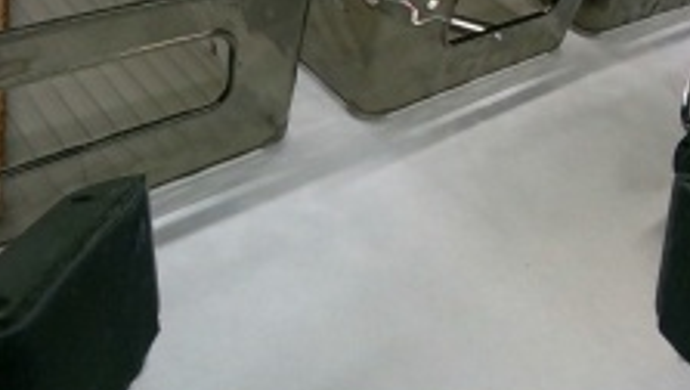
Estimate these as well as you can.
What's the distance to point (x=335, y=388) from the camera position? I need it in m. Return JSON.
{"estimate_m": 0.201}
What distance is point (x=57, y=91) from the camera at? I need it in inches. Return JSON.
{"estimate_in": 10.5}
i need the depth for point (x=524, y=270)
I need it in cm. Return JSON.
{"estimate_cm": 24.9}
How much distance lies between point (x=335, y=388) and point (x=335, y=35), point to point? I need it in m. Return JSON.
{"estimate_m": 0.149}
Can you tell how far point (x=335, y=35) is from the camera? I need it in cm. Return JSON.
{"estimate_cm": 28.3}
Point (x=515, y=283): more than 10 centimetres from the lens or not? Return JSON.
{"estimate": true}
